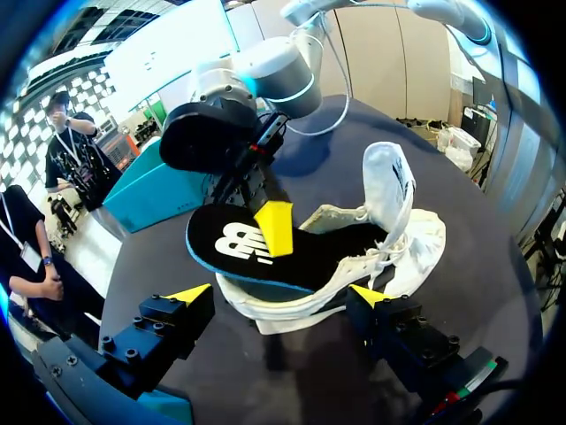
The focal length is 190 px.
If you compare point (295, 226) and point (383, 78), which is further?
point (383, 78)

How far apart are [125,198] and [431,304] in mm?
647

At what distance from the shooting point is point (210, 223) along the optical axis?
123 millimetres

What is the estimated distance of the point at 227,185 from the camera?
182 millimetres

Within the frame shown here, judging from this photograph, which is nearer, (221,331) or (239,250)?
(239,250)

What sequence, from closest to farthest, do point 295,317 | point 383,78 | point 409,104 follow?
point 295,317, point 383,78, point 409,104

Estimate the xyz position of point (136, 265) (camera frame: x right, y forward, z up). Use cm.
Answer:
(-35.8, 35.1, -11.9)

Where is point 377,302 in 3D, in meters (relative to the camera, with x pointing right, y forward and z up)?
(0.044, 0.072, -0.039)

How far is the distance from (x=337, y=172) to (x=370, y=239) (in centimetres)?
25.3

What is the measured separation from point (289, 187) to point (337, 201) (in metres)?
0.108

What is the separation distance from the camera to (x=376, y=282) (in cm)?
16.1

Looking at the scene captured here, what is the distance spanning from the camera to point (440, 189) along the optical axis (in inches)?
10.85

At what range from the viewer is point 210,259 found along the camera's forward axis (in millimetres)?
107

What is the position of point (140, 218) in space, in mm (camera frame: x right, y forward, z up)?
(-391, 412, -3)

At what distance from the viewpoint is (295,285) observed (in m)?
0.133

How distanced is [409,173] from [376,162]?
0.044 m

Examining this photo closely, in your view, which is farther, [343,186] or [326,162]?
[326,162]

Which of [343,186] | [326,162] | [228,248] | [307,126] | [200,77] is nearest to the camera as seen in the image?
[228,248]

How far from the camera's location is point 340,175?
373 mm

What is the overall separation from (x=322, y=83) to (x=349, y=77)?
33.6 cm

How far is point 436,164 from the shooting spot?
32.2 centimetres

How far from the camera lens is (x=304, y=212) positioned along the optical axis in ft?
1.087

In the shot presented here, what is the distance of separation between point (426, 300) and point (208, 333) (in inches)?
12.13
